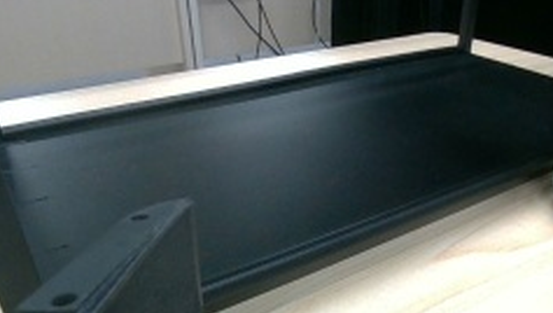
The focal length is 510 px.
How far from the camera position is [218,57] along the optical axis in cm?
153.5

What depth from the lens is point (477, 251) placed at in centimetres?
30.2

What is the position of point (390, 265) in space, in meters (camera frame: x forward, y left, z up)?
(0.296, -0.069, -0.065)

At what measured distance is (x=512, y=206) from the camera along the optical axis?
1.139ft

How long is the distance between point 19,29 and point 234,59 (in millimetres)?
532

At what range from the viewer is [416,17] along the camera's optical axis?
4.589ft

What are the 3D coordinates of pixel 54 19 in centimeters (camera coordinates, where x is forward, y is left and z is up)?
(132.7, 51.7, 32.2)

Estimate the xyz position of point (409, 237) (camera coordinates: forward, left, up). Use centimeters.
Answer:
(32.2, -8.7, -5.3)

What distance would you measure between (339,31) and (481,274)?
4.148ft

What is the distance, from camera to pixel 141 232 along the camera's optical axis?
0.088 meters

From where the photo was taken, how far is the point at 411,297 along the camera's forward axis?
10.57 inches

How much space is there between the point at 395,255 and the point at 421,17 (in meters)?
1.205

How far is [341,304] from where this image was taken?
268mm

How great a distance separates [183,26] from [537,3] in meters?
0.908

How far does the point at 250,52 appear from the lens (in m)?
1.568

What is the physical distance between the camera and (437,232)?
324 mm
